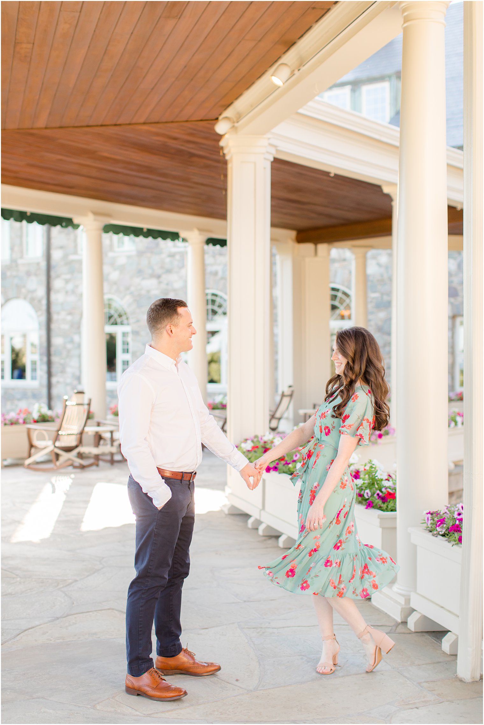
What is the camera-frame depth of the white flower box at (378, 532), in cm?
368.9
